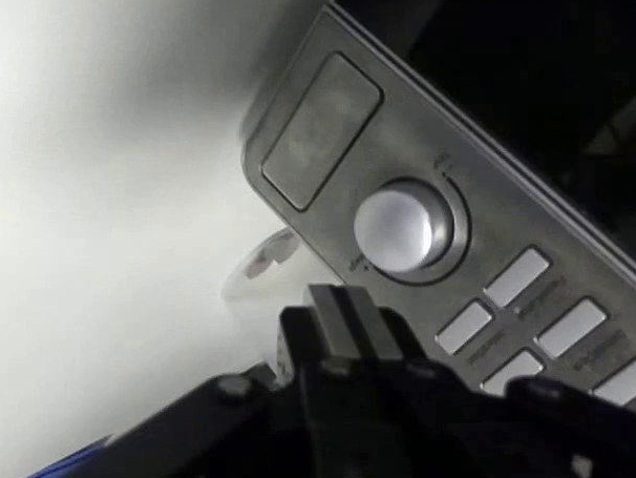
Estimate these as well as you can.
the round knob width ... 34mm
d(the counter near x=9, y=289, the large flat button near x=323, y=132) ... 143mm
